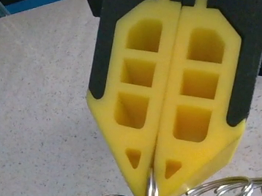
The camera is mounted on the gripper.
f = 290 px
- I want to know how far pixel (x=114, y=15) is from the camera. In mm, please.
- ~94 millimeters
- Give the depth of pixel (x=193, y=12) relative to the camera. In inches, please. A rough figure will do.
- ~3 inches
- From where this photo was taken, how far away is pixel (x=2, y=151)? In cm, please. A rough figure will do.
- ~48 centimeters
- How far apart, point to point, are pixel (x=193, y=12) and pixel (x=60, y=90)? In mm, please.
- ~458 millimeters
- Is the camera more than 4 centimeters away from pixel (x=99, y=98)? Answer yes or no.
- yes
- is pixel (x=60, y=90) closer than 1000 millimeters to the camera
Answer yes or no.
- yes
